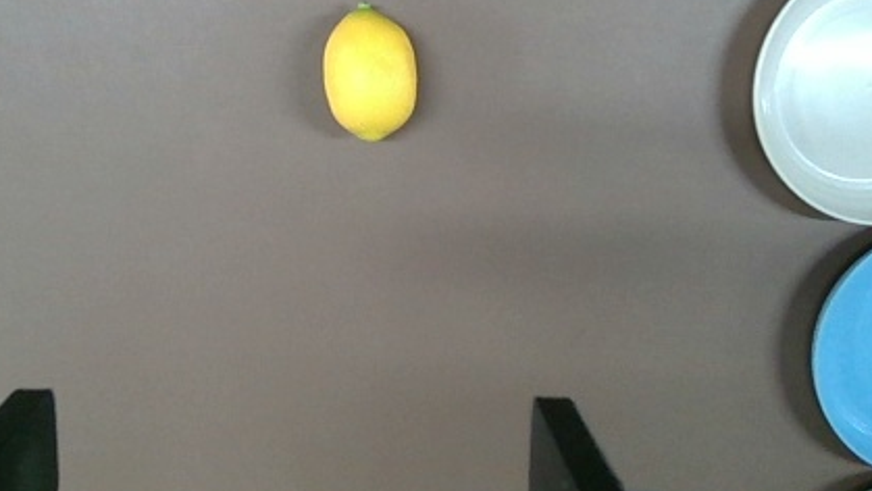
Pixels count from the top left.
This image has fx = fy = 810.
- how far sideways is the lemon from the tool tip
Measure in centimetres.
- 2.5 cm to the right.
- How far from the camera would you say the lemon is in centimetres?
- Its depth is about 52.4 cm.
